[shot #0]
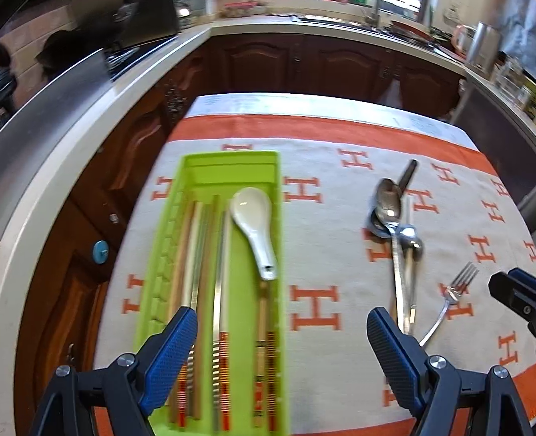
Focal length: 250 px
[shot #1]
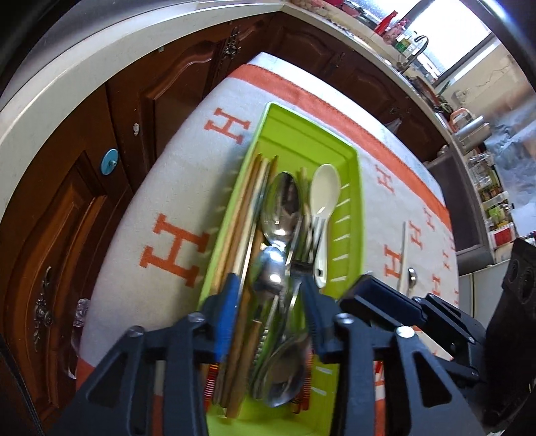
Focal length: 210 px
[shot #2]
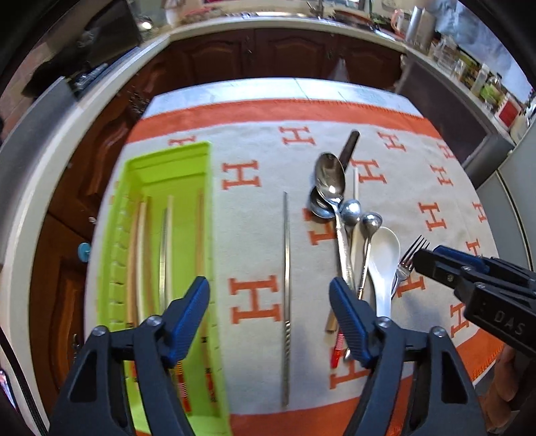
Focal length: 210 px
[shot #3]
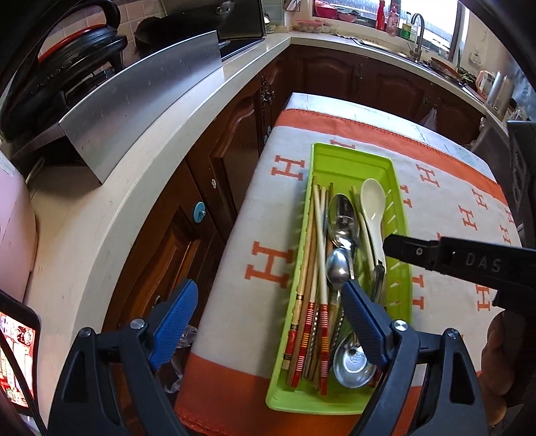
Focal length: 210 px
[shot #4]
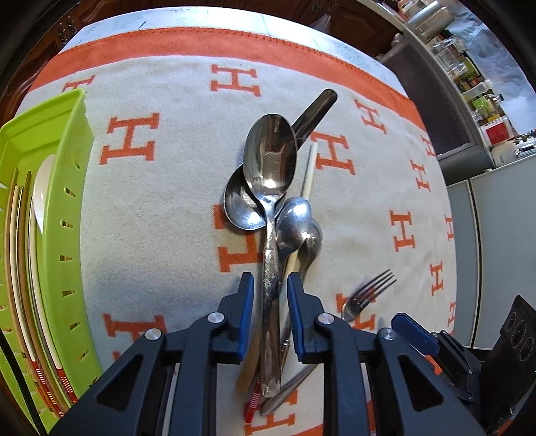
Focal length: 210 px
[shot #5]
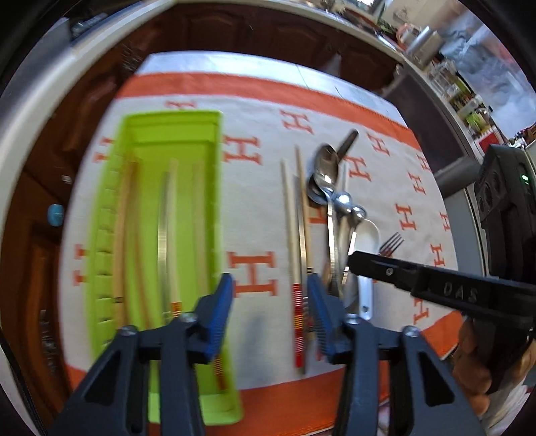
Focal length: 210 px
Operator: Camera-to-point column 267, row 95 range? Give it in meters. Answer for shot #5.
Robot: 0.292 m.
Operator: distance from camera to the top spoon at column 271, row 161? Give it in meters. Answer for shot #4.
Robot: About 0.133 m from the camera.
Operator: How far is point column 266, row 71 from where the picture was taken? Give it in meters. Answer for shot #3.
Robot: Maybe 0.486 m.
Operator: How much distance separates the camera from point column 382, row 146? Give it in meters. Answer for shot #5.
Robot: Somewhere near 0.332 m.
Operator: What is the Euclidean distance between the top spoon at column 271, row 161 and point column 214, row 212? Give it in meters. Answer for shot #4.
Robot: I get 0.051 m.
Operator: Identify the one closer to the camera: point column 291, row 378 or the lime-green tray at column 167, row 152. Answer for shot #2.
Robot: Point column 291, row 378 is closest.
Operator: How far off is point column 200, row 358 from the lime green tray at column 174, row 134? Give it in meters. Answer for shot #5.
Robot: About 0.230 m apart.
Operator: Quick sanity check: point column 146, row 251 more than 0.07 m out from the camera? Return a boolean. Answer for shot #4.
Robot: True
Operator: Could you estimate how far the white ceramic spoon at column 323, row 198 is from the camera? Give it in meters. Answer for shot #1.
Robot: Around 0.201 m.
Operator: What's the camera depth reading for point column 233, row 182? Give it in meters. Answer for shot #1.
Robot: Point column 233, row 182 sits about 0.188 m away.
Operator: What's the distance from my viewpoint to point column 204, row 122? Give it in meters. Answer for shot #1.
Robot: About 0.198 m.
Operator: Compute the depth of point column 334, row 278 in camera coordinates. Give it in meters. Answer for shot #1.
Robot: 0.177 m from the camera.
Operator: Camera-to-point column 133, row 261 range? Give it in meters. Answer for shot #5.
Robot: Its depth is about 0.168 m.
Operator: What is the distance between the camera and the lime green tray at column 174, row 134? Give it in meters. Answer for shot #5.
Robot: I'd estimate 0.208 m.
